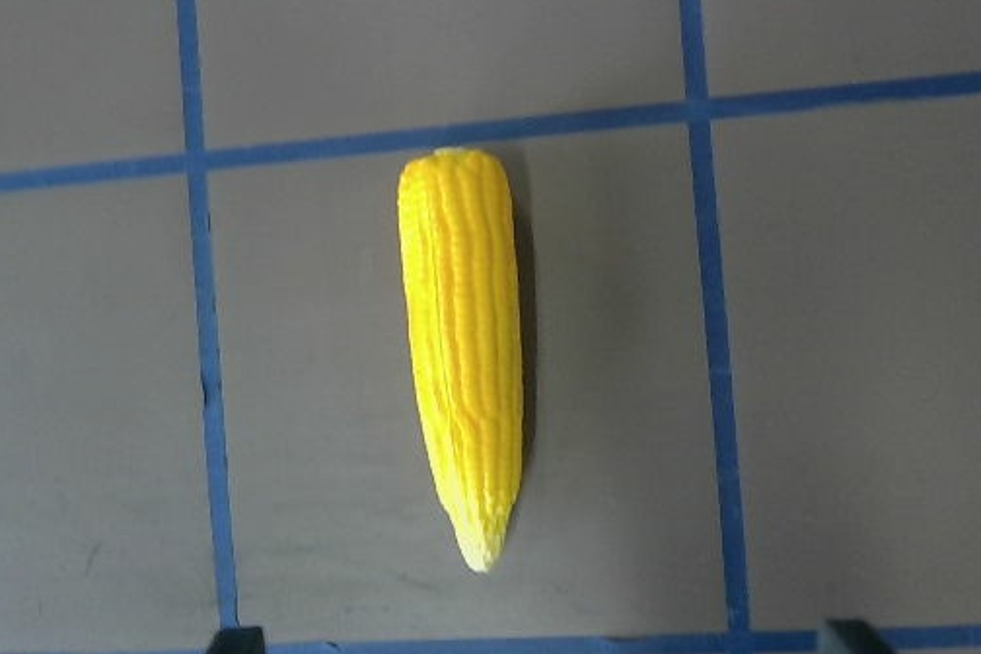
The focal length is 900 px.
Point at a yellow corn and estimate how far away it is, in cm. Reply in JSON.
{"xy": [456, 240], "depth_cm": 38.5}
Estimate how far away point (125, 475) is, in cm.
44.7
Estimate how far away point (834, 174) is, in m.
0.400
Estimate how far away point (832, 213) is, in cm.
40.0
